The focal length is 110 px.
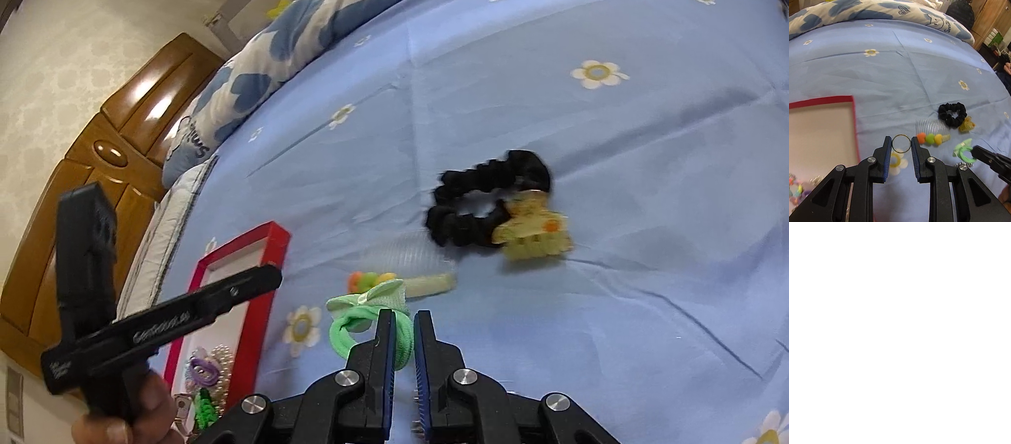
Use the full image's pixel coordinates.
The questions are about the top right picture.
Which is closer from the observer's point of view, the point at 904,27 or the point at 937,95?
the point at 937,95

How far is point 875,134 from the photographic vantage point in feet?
0.59

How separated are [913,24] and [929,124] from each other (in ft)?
2.26

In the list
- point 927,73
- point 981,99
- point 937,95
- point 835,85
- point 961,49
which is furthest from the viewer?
point 961,49

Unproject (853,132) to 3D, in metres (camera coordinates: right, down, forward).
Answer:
(-0.081, 0.037, 0.169)

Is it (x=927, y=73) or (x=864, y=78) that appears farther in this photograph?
(x=927, y=73)

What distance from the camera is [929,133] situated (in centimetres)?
20.3

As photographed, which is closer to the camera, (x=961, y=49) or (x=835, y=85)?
(x=835, y=85)

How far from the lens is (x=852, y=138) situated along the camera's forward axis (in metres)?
0.16

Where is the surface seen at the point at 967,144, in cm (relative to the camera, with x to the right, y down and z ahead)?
(10.8, 5.4, 14.1)

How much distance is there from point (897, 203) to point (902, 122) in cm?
15.0

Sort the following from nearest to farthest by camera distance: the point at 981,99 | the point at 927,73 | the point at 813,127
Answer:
1. the point at 813,127
2. the point at 927,73
3. the point at 981,99

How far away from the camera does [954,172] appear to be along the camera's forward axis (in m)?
0.06

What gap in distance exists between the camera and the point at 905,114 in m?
0.21

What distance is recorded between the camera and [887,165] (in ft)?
0.28

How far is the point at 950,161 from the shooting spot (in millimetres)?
181

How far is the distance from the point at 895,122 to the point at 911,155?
0.07 metres

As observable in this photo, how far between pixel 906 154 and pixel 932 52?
406 millimetres

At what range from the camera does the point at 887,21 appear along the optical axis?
48.2 cm

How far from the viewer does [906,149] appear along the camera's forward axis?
178 millimetres

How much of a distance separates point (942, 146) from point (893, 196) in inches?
5.25

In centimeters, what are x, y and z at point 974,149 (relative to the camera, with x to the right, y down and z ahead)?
(12.4, 6.3, 13.7)

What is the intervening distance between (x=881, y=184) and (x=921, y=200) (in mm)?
76
